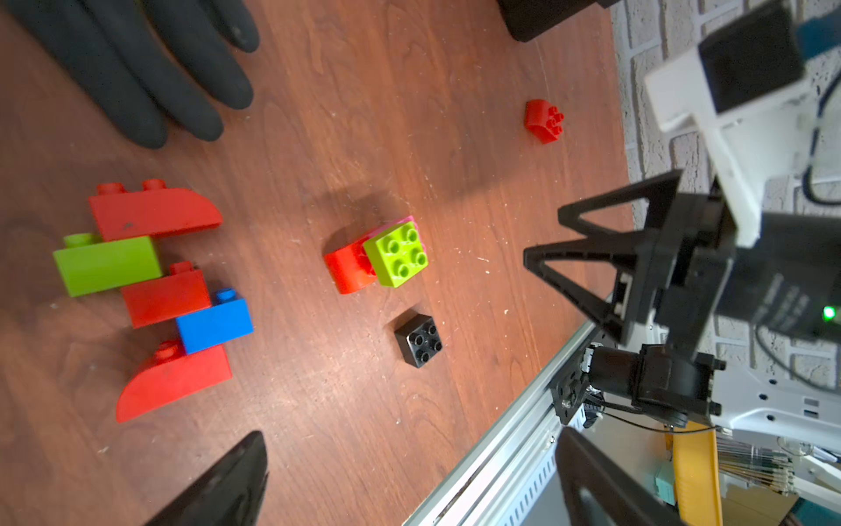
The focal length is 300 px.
Which of the black glove at pixel (94, 35) or the lime brick at pixel (395, 253) would come nearer the other if slid leftward in the camera's view? Answer: the lime brick
Which side of the lime brick at pixel (395, 253), right or left as the camera sees it, would you poke so that it slides farther from the black glove at pixel (94, 35)? Answer: left
